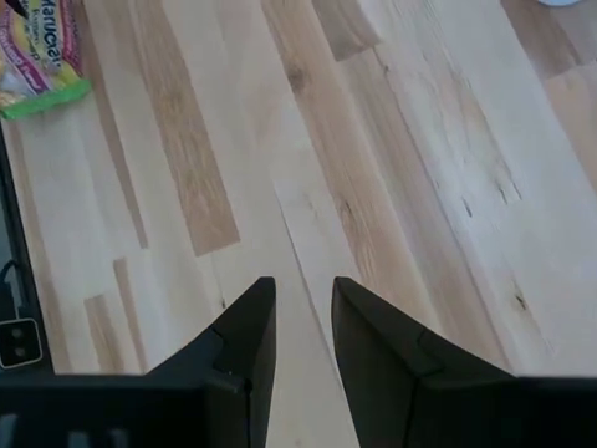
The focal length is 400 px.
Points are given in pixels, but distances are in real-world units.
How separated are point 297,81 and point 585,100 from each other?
0.22m

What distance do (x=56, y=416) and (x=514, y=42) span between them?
0.38 meters

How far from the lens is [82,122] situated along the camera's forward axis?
1.356 feet

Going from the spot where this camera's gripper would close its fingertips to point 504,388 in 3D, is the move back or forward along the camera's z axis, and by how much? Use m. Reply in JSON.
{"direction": "back", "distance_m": 0.067}

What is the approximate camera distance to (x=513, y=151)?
31.8 cm

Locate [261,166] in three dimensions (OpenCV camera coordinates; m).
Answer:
(-0.033, -0.052, 0.363)

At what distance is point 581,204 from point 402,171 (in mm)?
126

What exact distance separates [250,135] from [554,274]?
26.3 cm

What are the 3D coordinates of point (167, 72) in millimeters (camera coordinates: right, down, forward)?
(-131, -150, 396)

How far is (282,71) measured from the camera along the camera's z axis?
1.207ft

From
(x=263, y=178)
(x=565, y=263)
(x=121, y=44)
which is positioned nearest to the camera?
(x=565, y=263)

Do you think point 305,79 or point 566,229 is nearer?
point 566,229

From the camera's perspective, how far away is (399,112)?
34.1 cm

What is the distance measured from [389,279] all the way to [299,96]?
17.6 centimetres

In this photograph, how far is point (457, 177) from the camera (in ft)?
1.07

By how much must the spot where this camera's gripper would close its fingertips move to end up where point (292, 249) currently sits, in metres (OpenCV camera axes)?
(-0.008, 0.002, 0.239)

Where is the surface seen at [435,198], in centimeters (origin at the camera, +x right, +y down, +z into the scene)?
(10.7, -2.0, 32.7)

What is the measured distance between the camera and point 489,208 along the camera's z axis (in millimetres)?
318

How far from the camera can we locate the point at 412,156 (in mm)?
335

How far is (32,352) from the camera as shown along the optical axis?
37.3 cm

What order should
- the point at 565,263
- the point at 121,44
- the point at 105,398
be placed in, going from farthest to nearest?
the point at 121,44
the point at 565,263
the point at 105,398

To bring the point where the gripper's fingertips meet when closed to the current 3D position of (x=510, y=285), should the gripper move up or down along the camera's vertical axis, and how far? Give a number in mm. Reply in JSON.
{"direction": "down", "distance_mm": 26}

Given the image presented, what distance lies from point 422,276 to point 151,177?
262 mm

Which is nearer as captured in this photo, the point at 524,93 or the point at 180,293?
the point at 524,93

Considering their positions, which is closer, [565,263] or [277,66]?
[565,263]

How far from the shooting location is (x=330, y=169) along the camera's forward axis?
0.35 meters

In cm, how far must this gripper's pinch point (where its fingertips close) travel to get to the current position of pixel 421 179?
24.7
